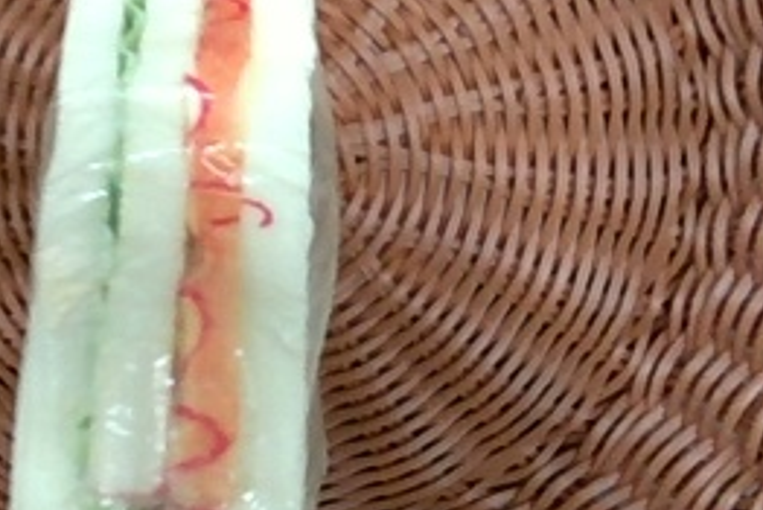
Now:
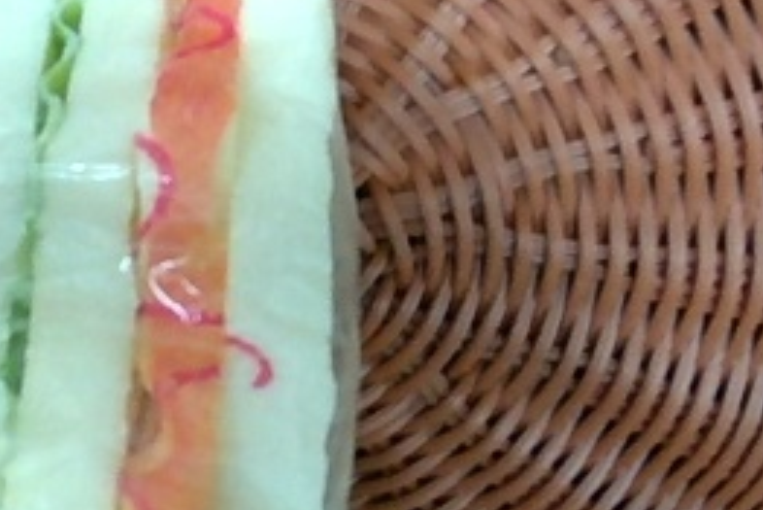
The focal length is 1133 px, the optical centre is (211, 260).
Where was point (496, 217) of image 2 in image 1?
[416, 142]
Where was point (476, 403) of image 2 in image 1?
[400, 280]
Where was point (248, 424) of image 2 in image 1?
[260, 248]
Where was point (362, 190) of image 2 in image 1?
[323, 125]
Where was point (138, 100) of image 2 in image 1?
[186, 52]
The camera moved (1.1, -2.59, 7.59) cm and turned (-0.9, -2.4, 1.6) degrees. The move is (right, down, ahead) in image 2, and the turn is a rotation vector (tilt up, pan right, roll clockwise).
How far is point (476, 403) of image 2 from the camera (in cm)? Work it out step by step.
Match in image 1: (400, 280)
Lens distortion: small
With the camera's turn undone = (400, 280) rotated by (0.9, 2.4, -1.6) degrees = (449, 256)
Parallax in y = 256 - 403 = -147 px
Pixels from centre = 256 - 260 = -4 px
Depth = (focal length * move down - pixels from centre * move ahead) / parallax = (1133 * (-2.59) - (-4) * 7.59) / (-147) = (-2934.47 - (-30.36)) / (-147) = -2904.11 / (-147) = 19.8 cm
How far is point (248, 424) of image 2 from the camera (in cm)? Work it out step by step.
Match in image 1: (260, 248)
Lens distortion: small
With the camera's turn undone = (260, 248) rotated by (0.9, 2.4, -1.6) degrees = (307, 228)
Parallax in y = 228 - 424 = -196 px
Pixels from centre = 228 - 260 = -32 px
Depth = (focal length * move down - pixels from centre * move ahead) / parallax = (1133 * (-2.59) - (-32) * 7.59) / (-196) = (-2934.47 - (-242.88)) / (-196) = -2691.59 / (-196) = 13.7 cm
